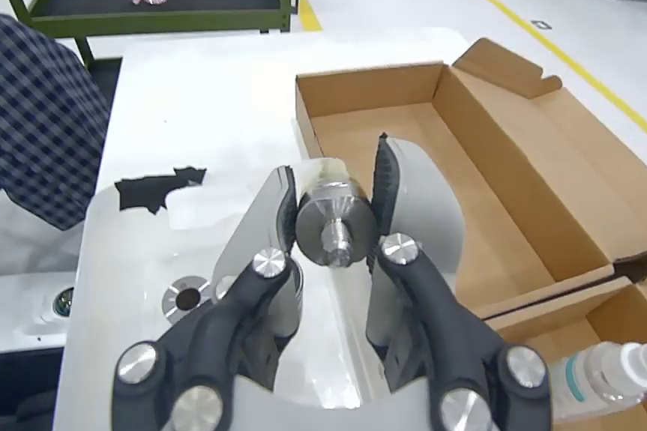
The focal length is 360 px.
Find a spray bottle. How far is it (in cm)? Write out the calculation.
Position in the image: (611, 376)
Edge pixels: (607, 342), (624, 408)
Size in the image = √((624 - 607)² + (408 - 342)²) = 68 px
True size ≈ 4.1 cm
Distance = focal length · true size / size in the image = 360 · 4.1 / 68 = 21.7 cm
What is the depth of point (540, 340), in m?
0.320
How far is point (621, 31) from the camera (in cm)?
257.9
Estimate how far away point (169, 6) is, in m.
0.998
